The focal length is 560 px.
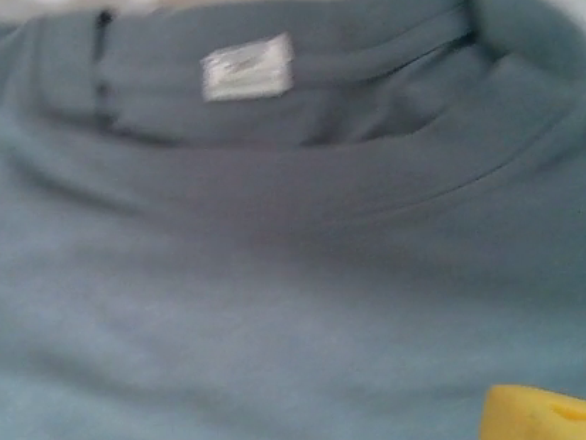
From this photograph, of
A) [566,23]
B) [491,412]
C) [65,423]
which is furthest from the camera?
[566,23]

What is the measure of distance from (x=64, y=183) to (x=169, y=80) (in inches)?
1.99

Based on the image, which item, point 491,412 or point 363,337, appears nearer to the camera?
point 491,412

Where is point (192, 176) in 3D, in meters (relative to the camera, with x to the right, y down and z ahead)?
(-0.033, -0.014, 0.179)

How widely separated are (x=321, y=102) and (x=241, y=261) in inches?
2.35

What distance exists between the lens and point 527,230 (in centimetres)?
17.7

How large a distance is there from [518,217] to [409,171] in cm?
3.5

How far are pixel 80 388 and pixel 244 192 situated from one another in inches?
3.12

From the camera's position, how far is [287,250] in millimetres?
173

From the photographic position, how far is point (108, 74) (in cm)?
20.0

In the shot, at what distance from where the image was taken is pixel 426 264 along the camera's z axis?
0.573 ft

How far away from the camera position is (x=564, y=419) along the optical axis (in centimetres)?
8.2

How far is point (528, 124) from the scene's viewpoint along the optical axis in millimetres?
185

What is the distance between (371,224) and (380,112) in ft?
0.14

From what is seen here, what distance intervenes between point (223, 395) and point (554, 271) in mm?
107

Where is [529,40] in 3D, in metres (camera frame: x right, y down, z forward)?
(0.080, -0.061, 0.197)

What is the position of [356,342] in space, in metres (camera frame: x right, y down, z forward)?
(0.019, 0.037, 0.173)

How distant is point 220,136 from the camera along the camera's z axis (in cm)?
18.4

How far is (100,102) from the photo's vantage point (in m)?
0.20

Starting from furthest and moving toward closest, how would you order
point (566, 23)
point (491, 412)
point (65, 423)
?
1. point (566, 23)
2. point (65, 423)
3. point (491, 412)

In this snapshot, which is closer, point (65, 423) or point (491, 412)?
point (491, 412)

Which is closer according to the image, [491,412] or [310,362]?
[491,412]

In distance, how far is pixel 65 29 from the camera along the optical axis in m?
0.21
